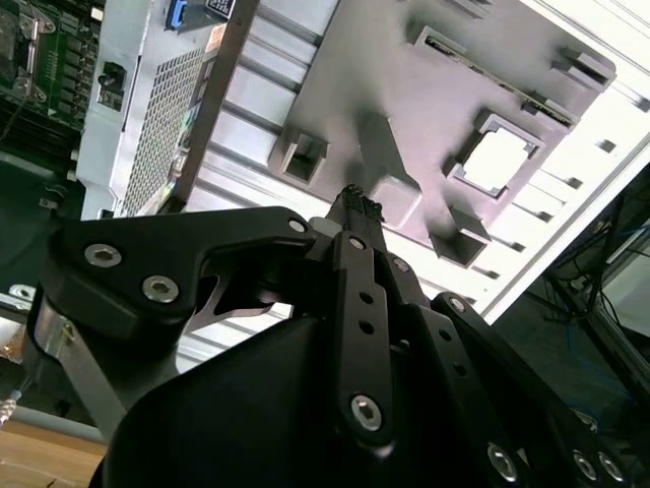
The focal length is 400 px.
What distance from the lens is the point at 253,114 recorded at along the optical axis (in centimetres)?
34.6

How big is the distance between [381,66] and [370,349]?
0.953ft

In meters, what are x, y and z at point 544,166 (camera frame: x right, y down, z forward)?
(0.202, -0.069, 0.364)

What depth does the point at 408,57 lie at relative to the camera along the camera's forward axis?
31.3 centimetres

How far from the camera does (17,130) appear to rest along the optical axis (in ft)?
1.095

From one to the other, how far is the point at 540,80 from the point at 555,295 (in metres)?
1.200

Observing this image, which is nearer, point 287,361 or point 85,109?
point 287,361

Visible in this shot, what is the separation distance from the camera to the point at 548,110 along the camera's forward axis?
1.005 ft

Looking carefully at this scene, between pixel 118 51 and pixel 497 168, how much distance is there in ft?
0.964

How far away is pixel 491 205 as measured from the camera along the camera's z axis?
0.380 m

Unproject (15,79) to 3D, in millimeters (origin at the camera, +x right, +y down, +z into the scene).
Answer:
(-240, -126, 310)

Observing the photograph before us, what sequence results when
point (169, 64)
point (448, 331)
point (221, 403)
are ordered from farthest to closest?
point (169, 64), point (448, 331), point (221, 403)

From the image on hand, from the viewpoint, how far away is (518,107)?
329 mm

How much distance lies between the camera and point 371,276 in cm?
10.5

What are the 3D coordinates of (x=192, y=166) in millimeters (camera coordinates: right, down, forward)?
(-114, -66, 351)

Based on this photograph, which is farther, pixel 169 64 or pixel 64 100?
pixel 64 100

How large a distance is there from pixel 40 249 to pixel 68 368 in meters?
0.255

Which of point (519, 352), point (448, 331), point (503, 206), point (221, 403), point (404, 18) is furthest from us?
point (519, 352)

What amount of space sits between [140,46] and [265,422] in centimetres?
16.3

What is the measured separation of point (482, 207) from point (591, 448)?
32.3cm

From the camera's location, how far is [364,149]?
32.4 cm

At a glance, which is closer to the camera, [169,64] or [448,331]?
[448,331]

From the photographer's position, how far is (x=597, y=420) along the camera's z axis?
1.850 metres
